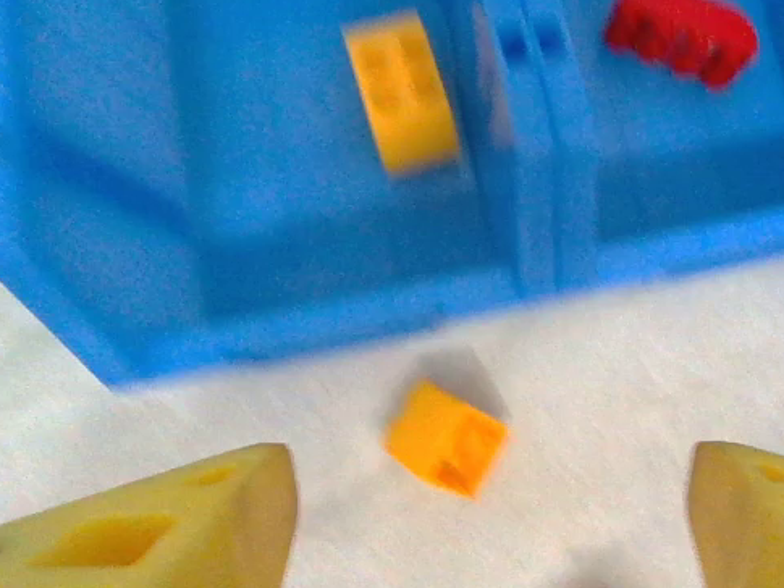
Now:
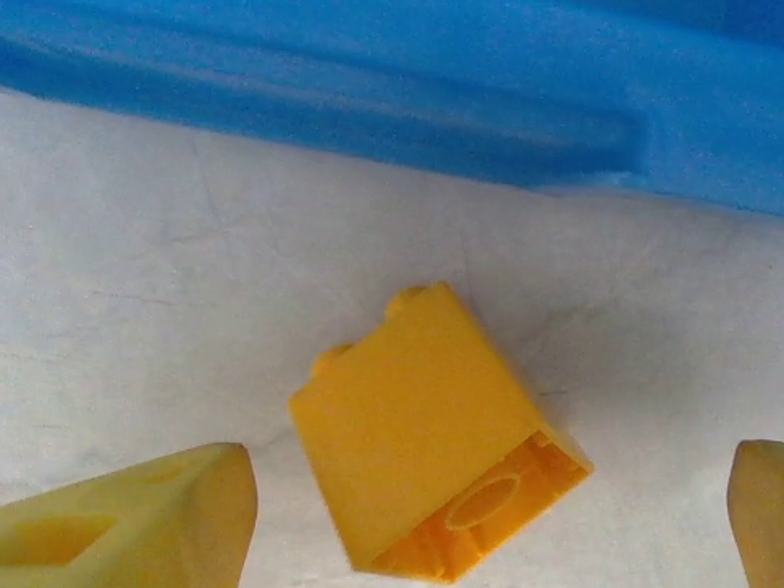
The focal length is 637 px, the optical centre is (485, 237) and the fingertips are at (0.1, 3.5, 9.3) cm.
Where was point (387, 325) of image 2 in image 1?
[413, 398]
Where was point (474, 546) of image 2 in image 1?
[473, 477]
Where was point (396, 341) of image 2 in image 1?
[418, 402]
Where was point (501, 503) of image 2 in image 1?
[473, 451]
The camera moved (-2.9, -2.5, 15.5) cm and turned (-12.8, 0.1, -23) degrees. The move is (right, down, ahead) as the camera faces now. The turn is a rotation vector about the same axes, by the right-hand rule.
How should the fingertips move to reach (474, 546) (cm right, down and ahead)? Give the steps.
Same point in image 1: (473, 477)
Lens distortion: small
With the camera's turn undone = (473, 477) rotated by (12.8, -0.1, 23) degrees = (412, 306)
Parallax in y = 306 − 546 = -240 px
Pixels from centre = 306 − 237 = 69 px
Depth = (focal length × move down − pixels from centre × move ahead) / parallax = (637 × (-2.5) − 69 × 15.5) / (-240) = (-1592.5 − 1069.5) / (-240) = -2662 / (-240) = 11.1 cm
Right of the camera = (x − centre x) × depth / focal length = (474 − 485) × 11.1 / 637 = -0.2 cm
Down from the camera = (y − centre y) × depth / focal length = (546 − 237) × 11.1 / 637 = 5.4 cm
Offset = (right, down, depth) − fingertips = (-0.2, 5.4, 11.1) − (0.1, 3.5, 9.3) = (-0.3, 1.9, 1.8) cm
Between the fingers? no
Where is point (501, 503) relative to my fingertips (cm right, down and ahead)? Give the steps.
Same point in image 1: (473, 451)
Lens distortion: small
With the camera's turn undone = (473, 451) rotated by (12.8, -0.1, 23) degrees = (421, 284)
Parallax in y = 284 − 503 = -219 px
Pixels from centre = 284 − 237 = 47 px
Depth = (focal length × move down − pixels from centre × move ahead) / parallax = (637 × (-2.5) − 47 × 15.5) / (-219) = (-1592.5 − 728.5) / (-219) = -2321 / (-219) = 10.6 cm
Right of the camera = (x − centre x) × depth / focal length = (501 − 485) × 10.6 / 637 = 0.3 cm
Down from the camera = (y − centre y) × depth / focal length = (503 − 237) × 10.6 / 637 = 4.4 cm
Offset = (right, down, depth) − fingertips = (0.3, 4.4, 10.6) − (0.1, 3.5, 9.3) = (0.2, 0.9, 1.3) cm
Between the fingers? maybe
